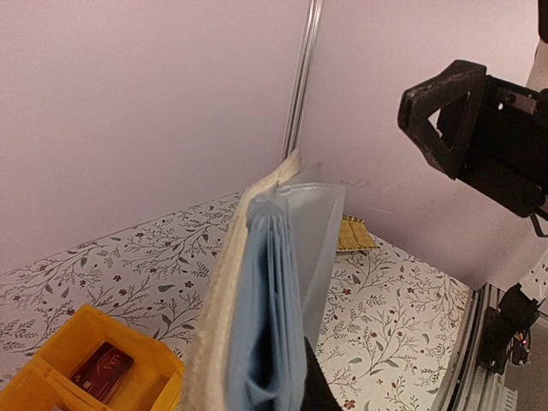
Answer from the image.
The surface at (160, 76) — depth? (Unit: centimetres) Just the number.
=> 54.0
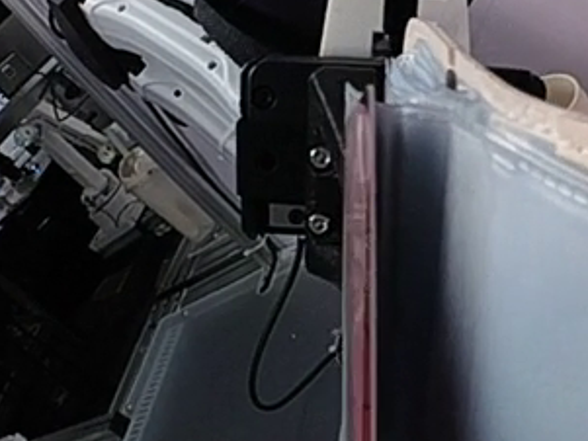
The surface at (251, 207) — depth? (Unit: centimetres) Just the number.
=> 22.8
